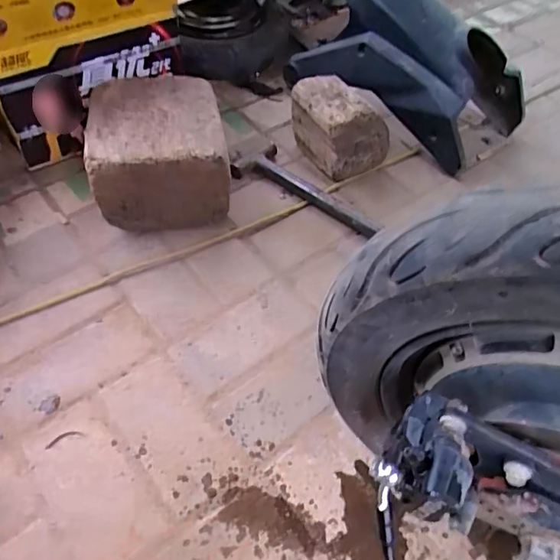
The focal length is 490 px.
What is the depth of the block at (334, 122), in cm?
83.5
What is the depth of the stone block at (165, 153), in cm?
76.0
